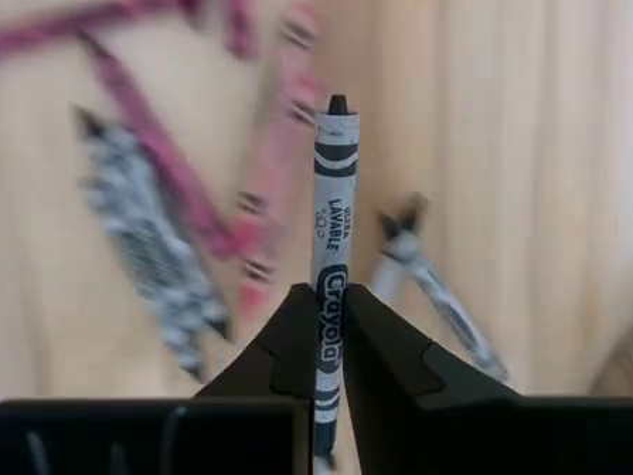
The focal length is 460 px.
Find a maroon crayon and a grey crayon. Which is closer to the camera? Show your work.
Maroon crayon: at (176, 172), depth ~ 16.8 cm
Grey crayon: at (337, 122), depth ~ 9.1 cm
Compare the depths: 9.1 < 16.8
Closer: grey crayon
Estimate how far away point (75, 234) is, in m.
0.174
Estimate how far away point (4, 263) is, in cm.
17.5
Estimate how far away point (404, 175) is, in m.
0.177
